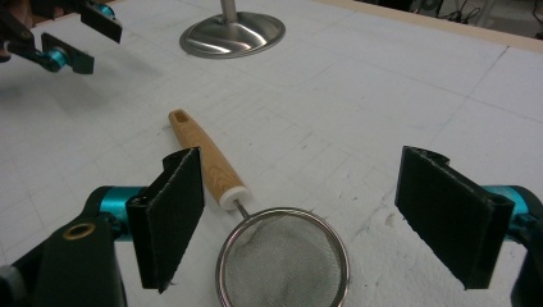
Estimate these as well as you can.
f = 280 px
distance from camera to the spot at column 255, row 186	20 centimetres
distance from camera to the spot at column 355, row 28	38 centimetres
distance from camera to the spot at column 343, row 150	22 centimetres
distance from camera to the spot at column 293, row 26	40 centimetres
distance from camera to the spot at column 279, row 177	20 centimetres
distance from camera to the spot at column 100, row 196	7 centimetres
